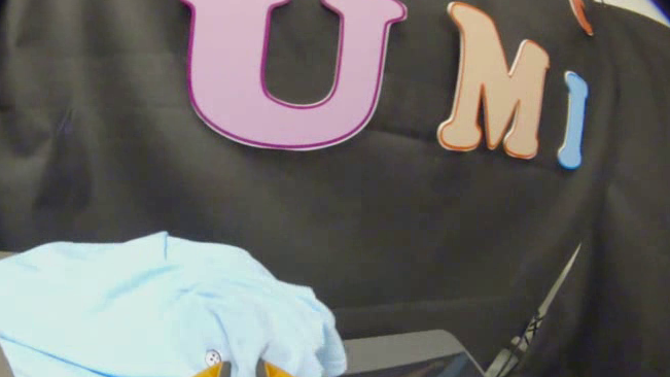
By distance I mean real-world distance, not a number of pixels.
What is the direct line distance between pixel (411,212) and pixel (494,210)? 0.208 metres
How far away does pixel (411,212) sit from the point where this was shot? 0.569 metres
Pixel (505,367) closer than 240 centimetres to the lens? yes
